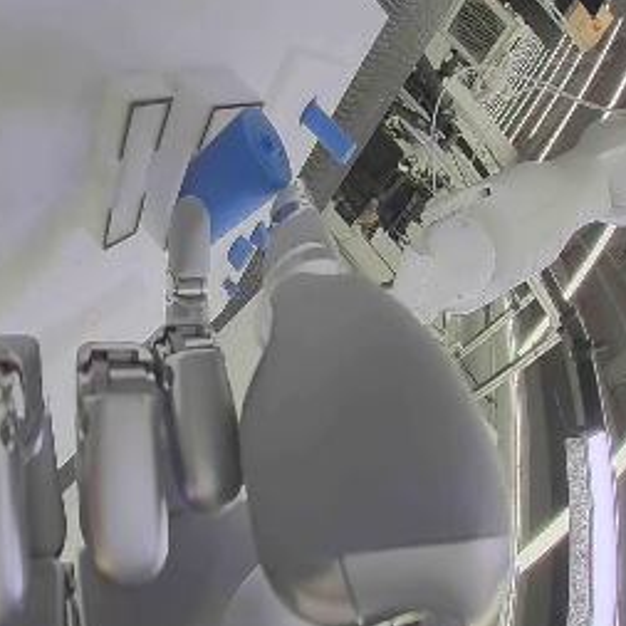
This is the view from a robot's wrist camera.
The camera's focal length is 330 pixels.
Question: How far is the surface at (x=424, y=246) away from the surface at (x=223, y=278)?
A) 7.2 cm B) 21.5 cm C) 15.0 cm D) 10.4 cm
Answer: B

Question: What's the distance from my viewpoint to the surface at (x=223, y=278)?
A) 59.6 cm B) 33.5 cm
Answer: B

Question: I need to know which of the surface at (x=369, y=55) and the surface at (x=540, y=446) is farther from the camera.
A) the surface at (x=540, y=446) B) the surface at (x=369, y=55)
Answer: A

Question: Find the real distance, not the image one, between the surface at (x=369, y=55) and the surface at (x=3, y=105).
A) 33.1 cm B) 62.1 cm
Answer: A

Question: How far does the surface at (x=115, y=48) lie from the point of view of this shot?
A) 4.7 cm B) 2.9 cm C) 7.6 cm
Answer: C

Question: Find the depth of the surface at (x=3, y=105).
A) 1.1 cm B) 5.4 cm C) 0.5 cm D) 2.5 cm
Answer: B

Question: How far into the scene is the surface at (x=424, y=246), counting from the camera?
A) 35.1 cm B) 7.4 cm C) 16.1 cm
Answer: A

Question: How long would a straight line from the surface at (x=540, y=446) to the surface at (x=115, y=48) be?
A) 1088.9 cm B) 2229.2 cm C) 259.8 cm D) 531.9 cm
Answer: C

